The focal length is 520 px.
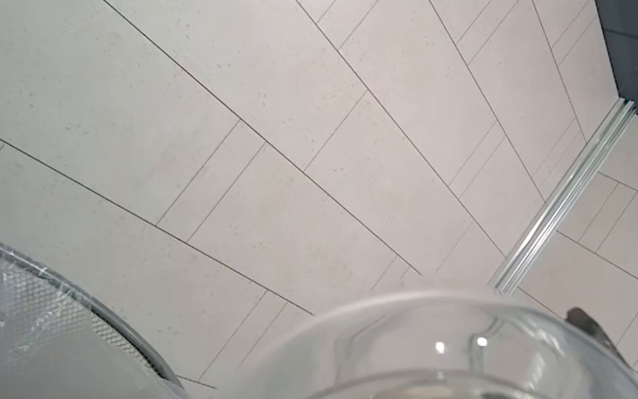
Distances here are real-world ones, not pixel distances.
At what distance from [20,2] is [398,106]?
1.229 ft

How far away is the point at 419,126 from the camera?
676mm

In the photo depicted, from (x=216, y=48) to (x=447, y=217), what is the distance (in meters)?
0.417

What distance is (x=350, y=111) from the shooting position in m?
0.617

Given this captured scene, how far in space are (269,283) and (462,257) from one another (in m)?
0.343

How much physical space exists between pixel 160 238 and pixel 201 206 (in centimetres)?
4.9

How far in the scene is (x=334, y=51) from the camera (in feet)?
1.896

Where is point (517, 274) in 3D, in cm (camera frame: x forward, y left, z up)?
(88.3, -36.3, -13.1)

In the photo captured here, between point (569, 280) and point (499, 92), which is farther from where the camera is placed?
point (569, 280)

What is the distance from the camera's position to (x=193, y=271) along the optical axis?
0.600 meters

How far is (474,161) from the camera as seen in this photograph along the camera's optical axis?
754 mm

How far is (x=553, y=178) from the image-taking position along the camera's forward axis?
34.25 inches

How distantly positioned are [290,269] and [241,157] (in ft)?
0.518

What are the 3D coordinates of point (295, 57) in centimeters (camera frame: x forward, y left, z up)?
(56.1, 1.8, 13.8)

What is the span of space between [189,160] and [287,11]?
0.556 ft

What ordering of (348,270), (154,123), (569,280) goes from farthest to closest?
1. (569,280)
2. (348,270)
3. (154,123)

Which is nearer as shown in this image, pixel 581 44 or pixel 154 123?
pixel 154 123

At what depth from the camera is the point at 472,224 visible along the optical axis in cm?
80.6

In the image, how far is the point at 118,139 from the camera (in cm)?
51.7

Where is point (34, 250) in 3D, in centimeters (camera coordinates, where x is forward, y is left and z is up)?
(52.3, 24.0, -4.2)

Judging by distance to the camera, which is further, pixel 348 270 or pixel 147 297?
pixel 348 270

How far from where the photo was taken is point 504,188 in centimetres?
81.3

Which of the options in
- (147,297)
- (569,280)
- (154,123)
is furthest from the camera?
(569,280)
